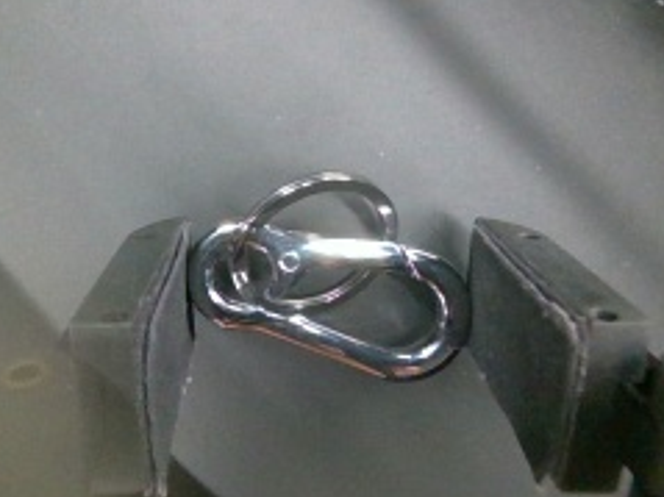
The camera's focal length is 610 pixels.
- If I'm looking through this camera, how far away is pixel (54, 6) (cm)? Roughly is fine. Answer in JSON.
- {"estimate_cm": 11}
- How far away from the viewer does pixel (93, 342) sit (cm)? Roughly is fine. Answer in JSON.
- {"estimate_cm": 7}
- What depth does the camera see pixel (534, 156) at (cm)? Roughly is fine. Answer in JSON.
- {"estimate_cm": 12}
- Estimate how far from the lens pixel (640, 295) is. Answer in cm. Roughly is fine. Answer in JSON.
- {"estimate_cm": 12}
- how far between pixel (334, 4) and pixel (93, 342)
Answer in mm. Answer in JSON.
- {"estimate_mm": 77}
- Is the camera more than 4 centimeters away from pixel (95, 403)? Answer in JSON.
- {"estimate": true}
